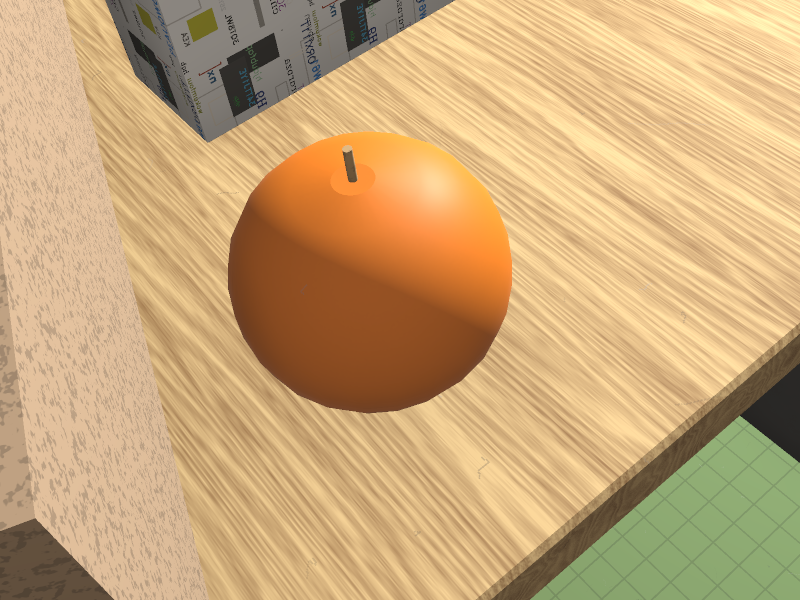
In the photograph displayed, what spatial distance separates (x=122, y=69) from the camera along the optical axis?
0.39 meters

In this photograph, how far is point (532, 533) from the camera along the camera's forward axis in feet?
0.79

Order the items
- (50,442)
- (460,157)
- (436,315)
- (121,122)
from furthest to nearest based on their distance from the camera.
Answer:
(121,122), (460,157), (436,315), (50,442)

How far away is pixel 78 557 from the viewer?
0.14m

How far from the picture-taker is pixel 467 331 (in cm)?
22.9

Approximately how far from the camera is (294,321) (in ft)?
0.73

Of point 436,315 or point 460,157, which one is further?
point 460,157

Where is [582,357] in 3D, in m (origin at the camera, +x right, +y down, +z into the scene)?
(0.055, 0.017, 0.273)

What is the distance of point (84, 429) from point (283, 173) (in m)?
0.09

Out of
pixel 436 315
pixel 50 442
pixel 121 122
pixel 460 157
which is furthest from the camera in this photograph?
pixel 121 122

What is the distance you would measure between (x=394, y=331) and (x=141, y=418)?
7.1cm

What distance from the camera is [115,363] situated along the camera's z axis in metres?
0.22

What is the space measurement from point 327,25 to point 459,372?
17.7 centimetres

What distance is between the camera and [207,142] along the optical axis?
349mm

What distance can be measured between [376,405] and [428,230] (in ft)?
0.16

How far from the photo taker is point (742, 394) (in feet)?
0.90

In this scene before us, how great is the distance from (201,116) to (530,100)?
0.12 meters

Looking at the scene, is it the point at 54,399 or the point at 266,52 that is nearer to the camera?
the point at 54,399

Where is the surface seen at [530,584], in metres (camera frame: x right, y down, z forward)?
(0.036, 0.078, 0.248)

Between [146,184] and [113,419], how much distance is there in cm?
16.1

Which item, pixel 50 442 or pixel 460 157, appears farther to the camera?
pixel 460 157

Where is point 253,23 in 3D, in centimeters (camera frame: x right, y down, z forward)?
(-5.4, -10.1, 33.0)

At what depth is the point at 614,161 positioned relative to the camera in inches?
12.72
